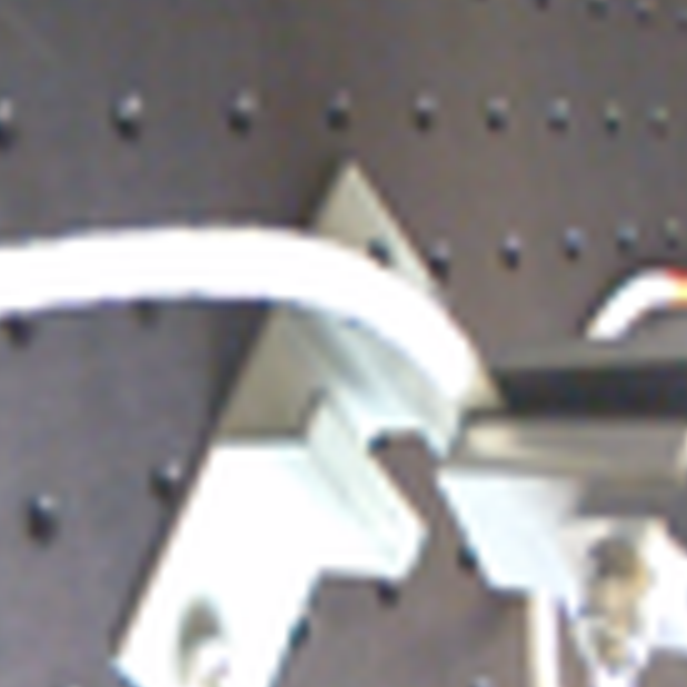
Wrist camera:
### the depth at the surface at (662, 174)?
~11.6 inches.

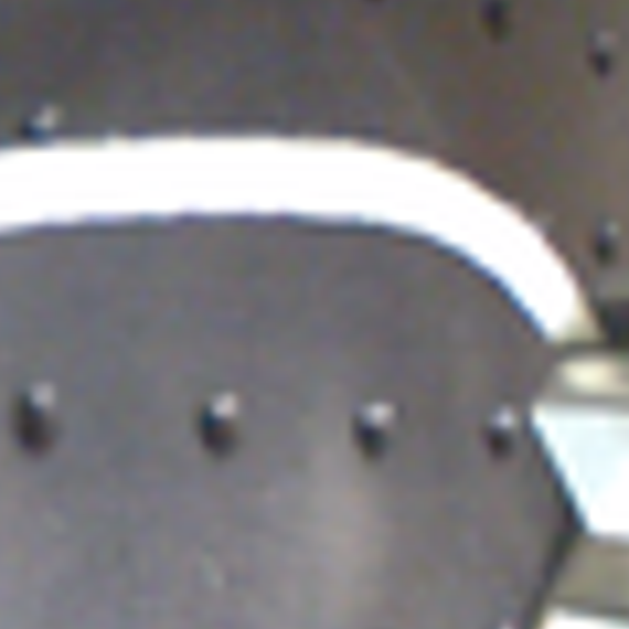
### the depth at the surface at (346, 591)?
~5.9 inches.

